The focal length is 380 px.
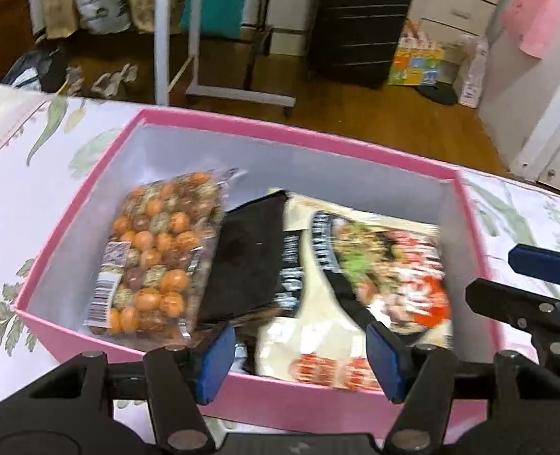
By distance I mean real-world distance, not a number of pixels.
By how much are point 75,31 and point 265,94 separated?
87.1 centimetres

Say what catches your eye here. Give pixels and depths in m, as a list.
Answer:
- flat black packet (246,262): 0.250 m
- large instant-noodle packet (358,293): 0.239 m
- pink box (241,405): 0.200 m

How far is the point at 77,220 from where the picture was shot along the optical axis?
22.9 centimetres

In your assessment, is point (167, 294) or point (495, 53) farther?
point (495, 53)

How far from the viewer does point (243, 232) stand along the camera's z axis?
0.27 meters

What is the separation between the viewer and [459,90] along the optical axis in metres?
1.59

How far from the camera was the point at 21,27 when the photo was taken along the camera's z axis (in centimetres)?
79.4

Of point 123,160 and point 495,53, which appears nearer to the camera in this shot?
point 123,160

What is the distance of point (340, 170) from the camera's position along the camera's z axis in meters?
0.32

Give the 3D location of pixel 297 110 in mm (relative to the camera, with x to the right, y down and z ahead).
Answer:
(58, -418, 1310)

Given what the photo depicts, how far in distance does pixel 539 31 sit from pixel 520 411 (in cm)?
149.4

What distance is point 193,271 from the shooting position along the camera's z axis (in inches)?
9.85

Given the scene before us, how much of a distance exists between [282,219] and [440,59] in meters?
1.69

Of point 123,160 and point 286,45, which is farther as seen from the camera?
point 286,45

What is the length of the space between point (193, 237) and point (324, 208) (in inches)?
4.20

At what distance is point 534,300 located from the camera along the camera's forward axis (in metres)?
0.14

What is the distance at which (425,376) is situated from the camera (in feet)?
0.26

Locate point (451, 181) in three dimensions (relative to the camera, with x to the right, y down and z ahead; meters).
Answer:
(0.151, -0.041, 0.310)
